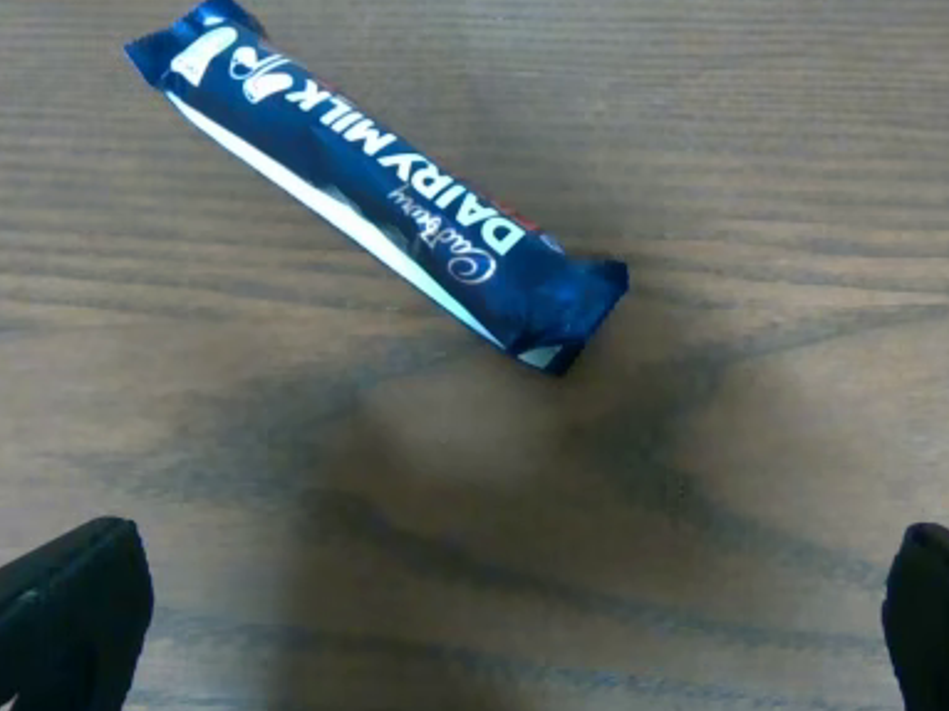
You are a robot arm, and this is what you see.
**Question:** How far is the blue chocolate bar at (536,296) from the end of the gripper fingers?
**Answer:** 10.0 cm

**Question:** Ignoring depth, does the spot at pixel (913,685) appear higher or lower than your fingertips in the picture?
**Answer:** lower

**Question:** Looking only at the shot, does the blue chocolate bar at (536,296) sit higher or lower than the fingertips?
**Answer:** higher

